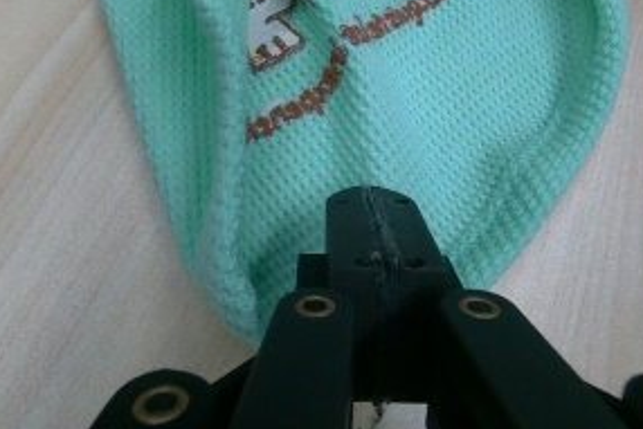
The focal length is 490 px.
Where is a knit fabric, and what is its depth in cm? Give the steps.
Location: (349, 57)
Edges: (145, 134), (596, 134)
Apparent size = 596 - 145 = 451 px
Actual size ≈ 11.3 cm
Distance from the camera = focal length × actual size / apparent size = 490 × 11.3 / 451 = 12.3 cm
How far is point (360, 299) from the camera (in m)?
0.076
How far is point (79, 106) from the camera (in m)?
0.116
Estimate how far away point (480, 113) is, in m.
0.129
